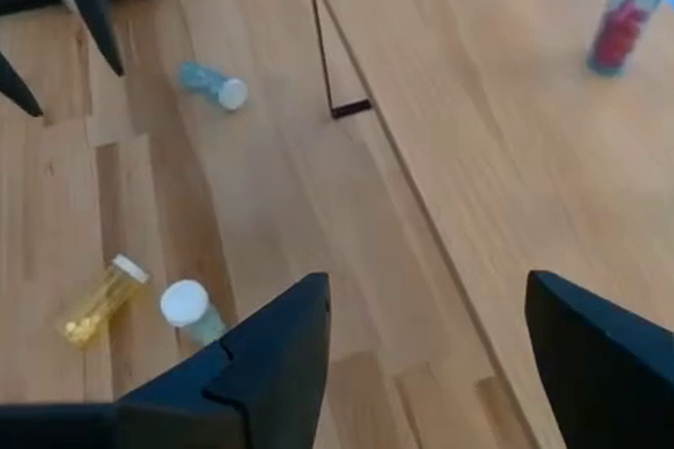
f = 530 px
Measured in the wrist cam image, the white cap at x=186, y=298's vertical distance from the end effector's aim line is 10.8 centimeters down.
For the fingertips to be even with the white cap at x=186, y=298, the arm must advance 17.6 centimeters.
Relative to the gripper, the white cap at x=186, y=298 is on the left.
The forward distance from the fingertips along the gripper's pointing direction to the yellow bottle is 23.0 centimeters.
The lateral move that lines the hand up with the yellow bottle is 19.7 centimeters left.
